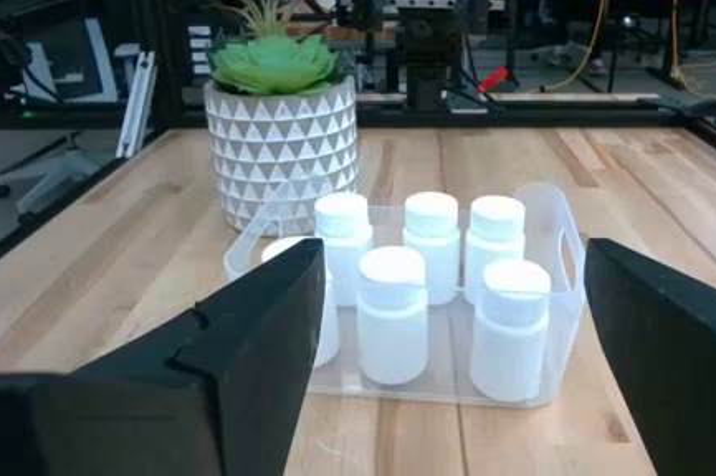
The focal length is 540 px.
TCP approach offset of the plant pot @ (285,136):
32.1 centimeters
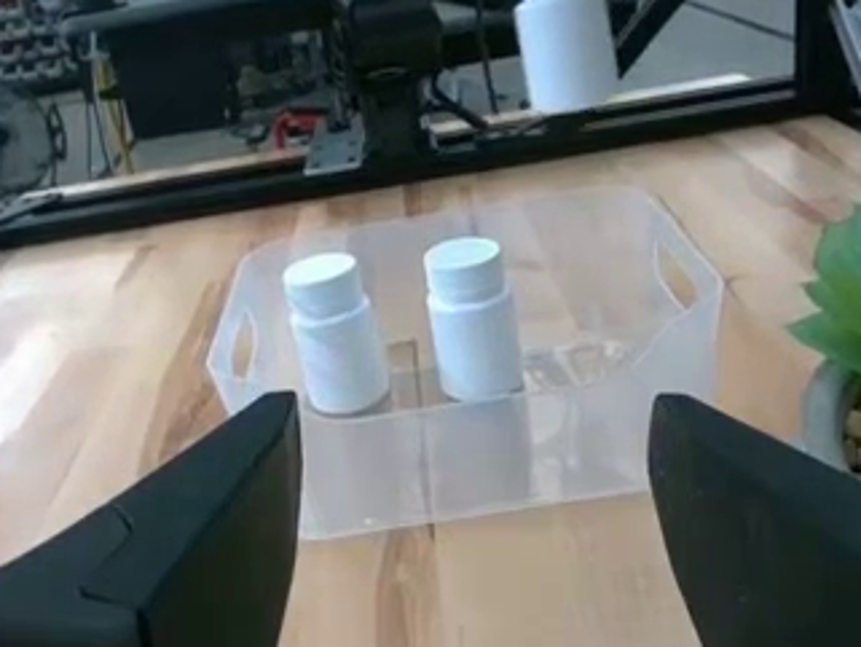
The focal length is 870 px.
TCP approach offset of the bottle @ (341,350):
29.1 centimeters
